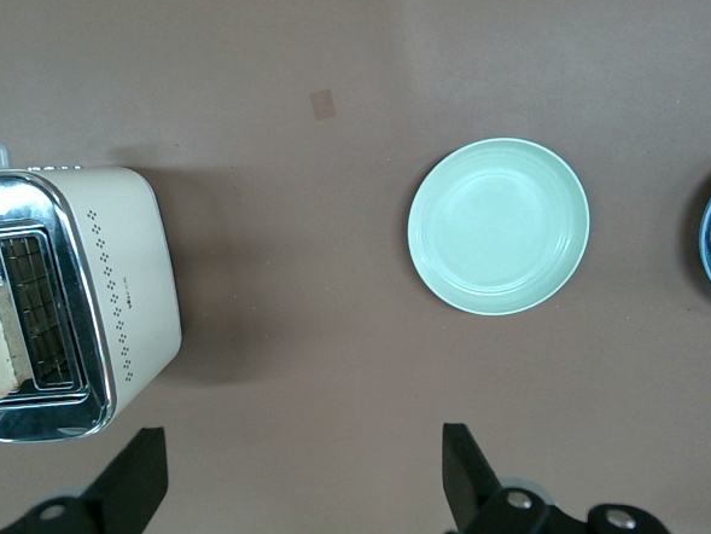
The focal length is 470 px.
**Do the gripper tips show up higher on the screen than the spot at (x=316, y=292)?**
no

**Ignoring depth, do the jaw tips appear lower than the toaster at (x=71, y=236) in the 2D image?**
yes

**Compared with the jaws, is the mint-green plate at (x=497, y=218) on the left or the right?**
right

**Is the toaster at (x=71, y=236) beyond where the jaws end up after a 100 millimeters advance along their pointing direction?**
yes

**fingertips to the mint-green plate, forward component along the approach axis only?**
376 millimeters

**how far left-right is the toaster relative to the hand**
212 millimeters left

